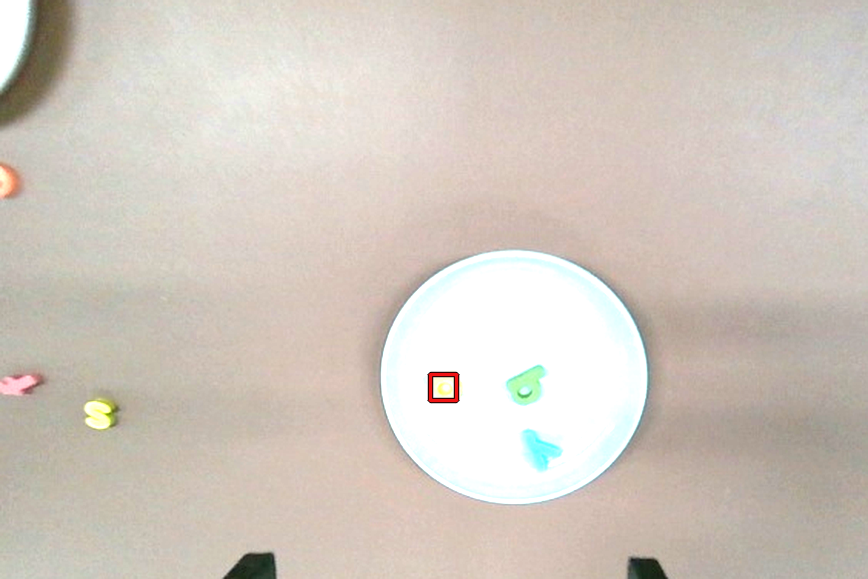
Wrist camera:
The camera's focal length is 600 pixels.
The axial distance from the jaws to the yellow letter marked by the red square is 308 millimeters.
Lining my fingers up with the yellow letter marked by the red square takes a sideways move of 27 millimeters to the left.
